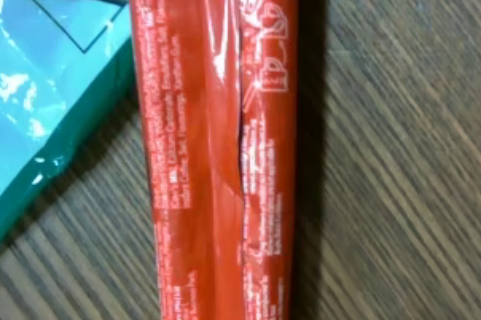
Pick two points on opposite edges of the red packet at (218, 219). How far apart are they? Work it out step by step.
Real size ≈ 2.5 cm
Edges: (155, 222), (291, 217)
Apparent size = √((291 - 155)² + (222 - 217)²) = 136 px
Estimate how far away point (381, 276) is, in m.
0.10
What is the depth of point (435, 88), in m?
0.10
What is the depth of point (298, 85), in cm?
10.0
